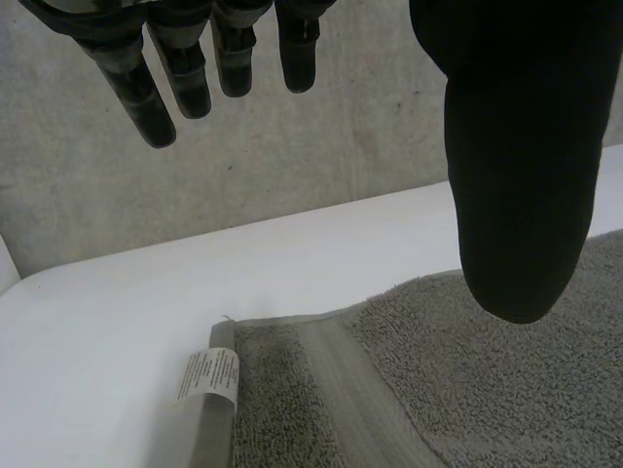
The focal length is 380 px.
How far is the point at column 60, row 237 from me, looking through this camera? Answer: 59.9 centimetres.
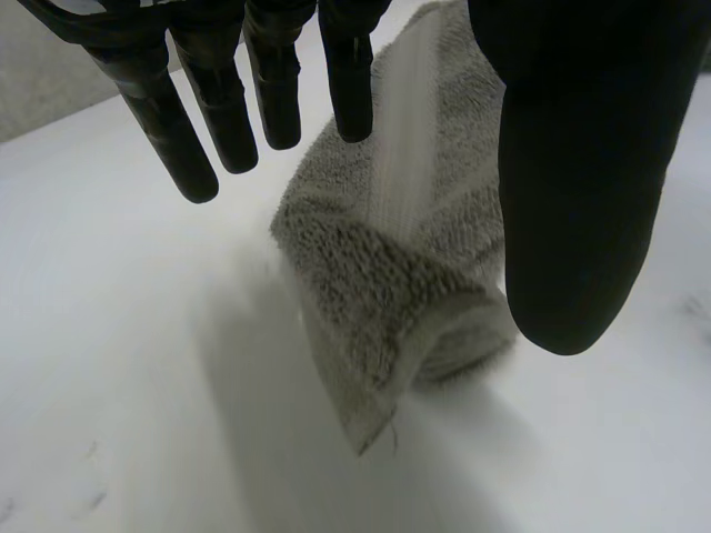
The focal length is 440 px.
How far is the point at column 48, row 365 from me, looking through this camera? Answer: 34.0 centimetres.
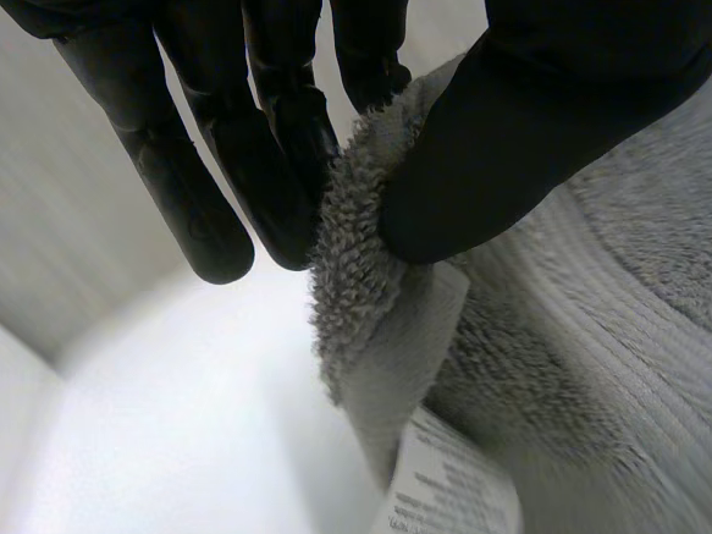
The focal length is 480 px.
How far is the point at column 327, row 435 from me, looking through this camera? Answer: 30.1 centimetres.
